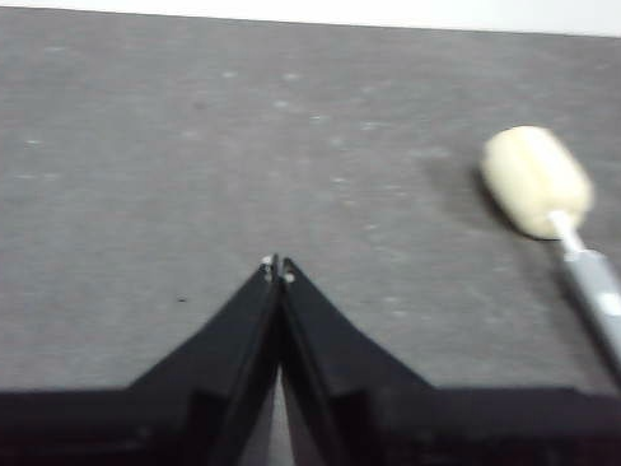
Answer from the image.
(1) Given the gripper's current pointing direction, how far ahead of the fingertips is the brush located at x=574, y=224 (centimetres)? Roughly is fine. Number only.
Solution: 22
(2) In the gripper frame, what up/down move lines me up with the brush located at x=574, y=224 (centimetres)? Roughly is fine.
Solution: down 10
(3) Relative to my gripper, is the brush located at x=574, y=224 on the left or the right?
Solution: right
